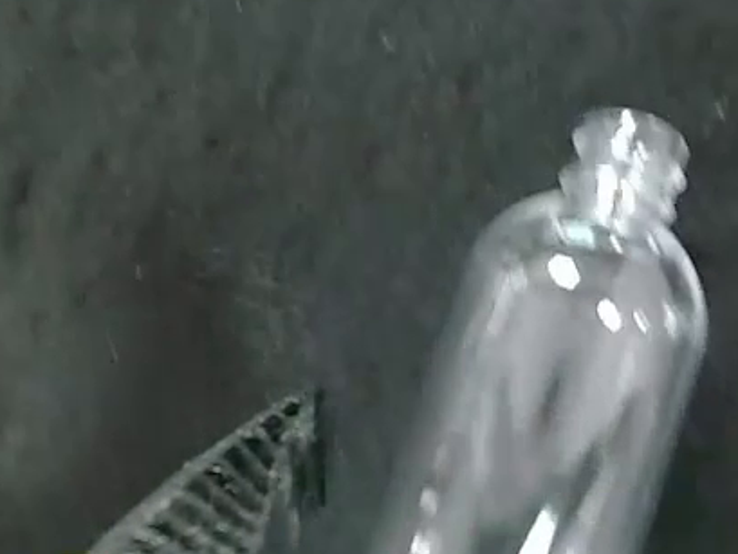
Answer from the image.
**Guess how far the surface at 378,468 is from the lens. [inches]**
6.8 inches, roughly.

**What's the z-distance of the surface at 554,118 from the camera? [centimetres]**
Approximately 17.3 centimetres.

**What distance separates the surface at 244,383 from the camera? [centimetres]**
It's roughly 18.6 centimetres from the lens.

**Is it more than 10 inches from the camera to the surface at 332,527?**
no

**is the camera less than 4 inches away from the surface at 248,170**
no

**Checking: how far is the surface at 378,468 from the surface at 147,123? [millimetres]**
Somewhere around 102 millimetres.

